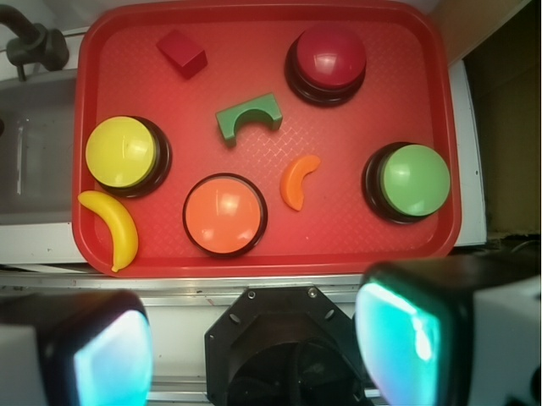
Operator: Estimate depth: the red tray at (356, 242). Measure in cm. Roughly is fine. Answer in a sentence.
Robot: The red tray at (356, 242) sits about 31 cm away.
Operator: Quick one: depth of the spot at pixel (192, 359), in cm? Roughly is fine. Tell me briefly.
Robot: About 31 cm.
Operator: What is the depth value of the yellow button at (124, 154), in cm? Roughly is fine. Answer in a sentence.
Robot: I'd estimate 28 cm.
Operator: Check whether the distance from the camera to the orange button at (225, 213) is below 47 cm. Reply YES or NO.
Robot: YES.
Operator: In this picture, how far from the camera is the dark-red wedge block at (182, 52), in cm? Roughly is fine. Tell me briefly.
Robot: Close to 31 cm.
